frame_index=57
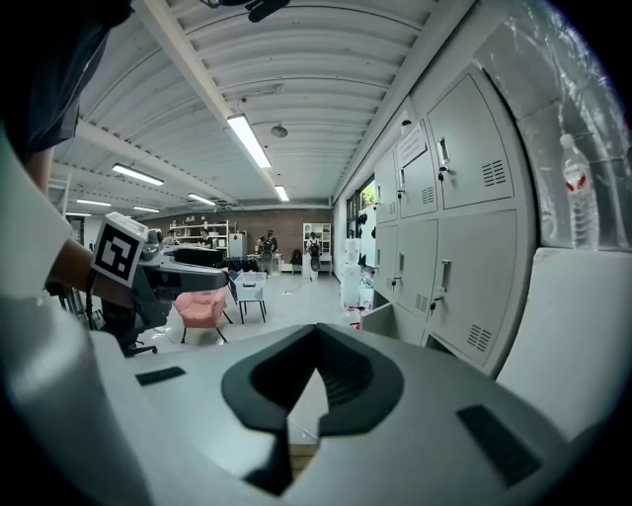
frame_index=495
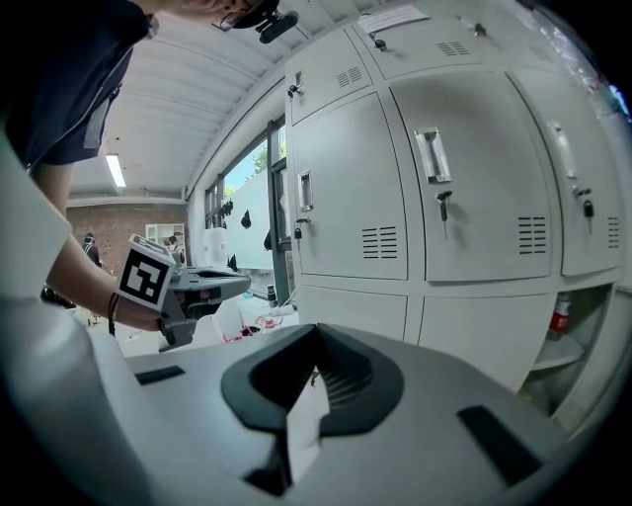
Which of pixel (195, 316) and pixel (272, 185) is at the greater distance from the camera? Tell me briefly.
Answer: Probably pixel (272, 185).
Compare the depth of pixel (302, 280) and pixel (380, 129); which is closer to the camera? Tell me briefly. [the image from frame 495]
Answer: Pixel (380, 129), it seems.
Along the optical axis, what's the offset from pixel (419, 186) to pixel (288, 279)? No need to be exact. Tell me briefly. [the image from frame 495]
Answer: Pixel (288, 279) is farther by 1.4 m.
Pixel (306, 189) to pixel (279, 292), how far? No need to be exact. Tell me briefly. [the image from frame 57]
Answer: It comes to 3.2 m.
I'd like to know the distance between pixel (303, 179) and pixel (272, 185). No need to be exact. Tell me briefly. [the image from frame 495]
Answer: Around 1.3 m.
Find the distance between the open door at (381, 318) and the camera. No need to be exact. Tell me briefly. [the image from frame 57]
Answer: Estimated at 0.7 m.
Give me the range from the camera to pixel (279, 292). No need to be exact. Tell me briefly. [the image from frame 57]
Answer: 3.5 m or so.
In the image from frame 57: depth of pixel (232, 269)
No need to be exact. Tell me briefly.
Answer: I'd estimate 2.6 m.
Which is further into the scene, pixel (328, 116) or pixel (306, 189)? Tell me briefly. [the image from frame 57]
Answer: Pixel (306, 189) sits farther back.
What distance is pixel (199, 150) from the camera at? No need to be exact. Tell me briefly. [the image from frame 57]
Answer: Around 1.9 m.
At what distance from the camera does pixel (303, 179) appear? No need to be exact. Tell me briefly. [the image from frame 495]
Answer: That's 0.4 m.
